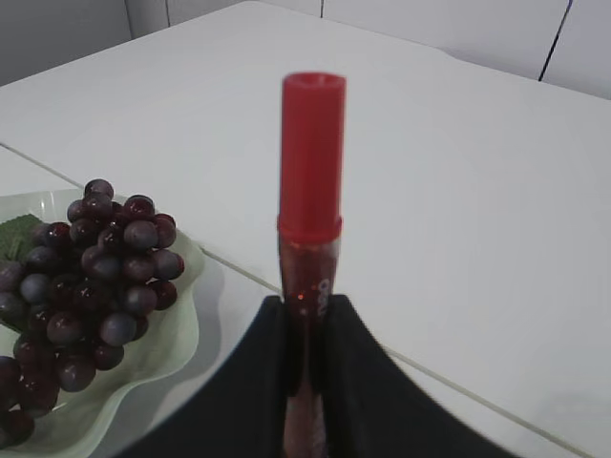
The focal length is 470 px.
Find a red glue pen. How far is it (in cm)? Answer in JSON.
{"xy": [312, 95], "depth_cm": 8.5}
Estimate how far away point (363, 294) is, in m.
0.372
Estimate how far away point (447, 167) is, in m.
0.520
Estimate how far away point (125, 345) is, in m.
0.286
